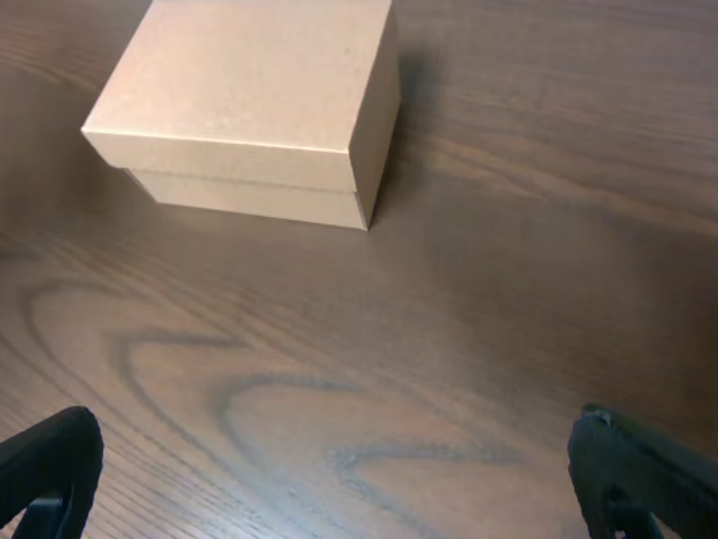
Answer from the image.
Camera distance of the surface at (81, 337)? Approx. 0.372 m
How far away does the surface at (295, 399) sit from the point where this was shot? Approx. 0.329 m
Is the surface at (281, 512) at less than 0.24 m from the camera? No
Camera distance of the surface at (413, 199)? Approx. 0.380 m
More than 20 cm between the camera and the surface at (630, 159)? Yes
